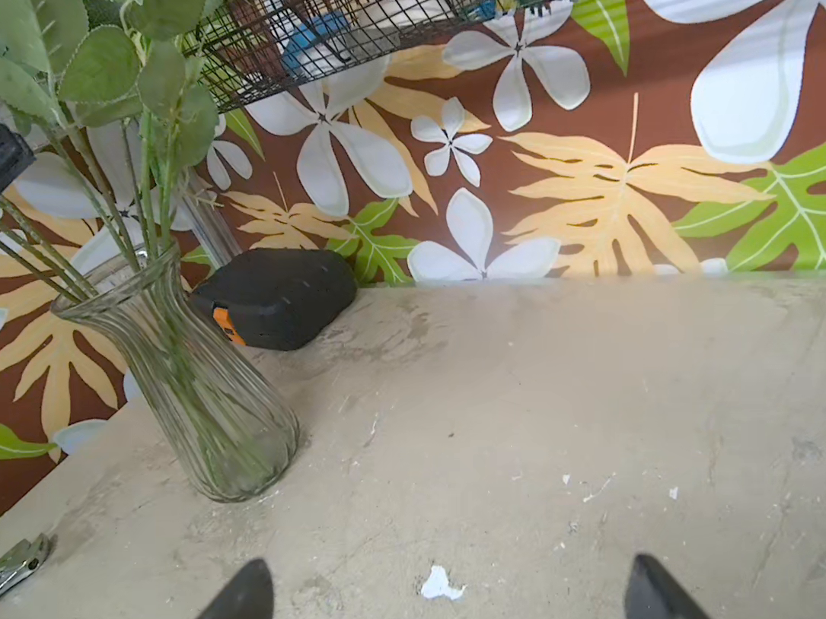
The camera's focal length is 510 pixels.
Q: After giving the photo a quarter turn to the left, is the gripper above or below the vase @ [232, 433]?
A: above
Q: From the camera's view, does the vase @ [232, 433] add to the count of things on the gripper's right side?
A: no
